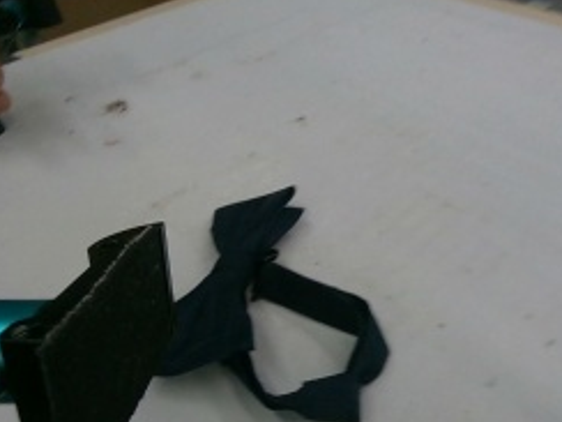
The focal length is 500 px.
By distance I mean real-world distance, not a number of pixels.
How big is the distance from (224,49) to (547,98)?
28.4 centimetres

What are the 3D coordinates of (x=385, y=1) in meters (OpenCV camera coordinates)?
(0.109, -0.216, 0.515)

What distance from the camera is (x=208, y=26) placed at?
1.723 ft

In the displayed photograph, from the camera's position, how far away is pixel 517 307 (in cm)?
21.1

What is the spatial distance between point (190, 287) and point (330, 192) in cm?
9.6

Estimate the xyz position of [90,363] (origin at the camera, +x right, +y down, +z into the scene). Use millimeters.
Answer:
(-26, 21, 70)

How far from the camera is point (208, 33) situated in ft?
1.675

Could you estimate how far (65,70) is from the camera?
19.35 inches

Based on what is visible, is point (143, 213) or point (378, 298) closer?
point (378, 298)

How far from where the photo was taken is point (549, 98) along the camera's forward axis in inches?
13.12

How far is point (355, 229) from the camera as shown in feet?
0.869

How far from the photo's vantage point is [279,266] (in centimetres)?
23.5

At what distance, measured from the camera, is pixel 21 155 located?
38.0 cm

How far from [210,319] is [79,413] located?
0.143 metres

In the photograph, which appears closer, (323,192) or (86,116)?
(323,192)

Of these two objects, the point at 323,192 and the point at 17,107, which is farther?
the point at 17,107

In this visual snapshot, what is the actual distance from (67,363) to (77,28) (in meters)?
1.953

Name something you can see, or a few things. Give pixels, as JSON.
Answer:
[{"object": "bow tie", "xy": [272, 307]}]
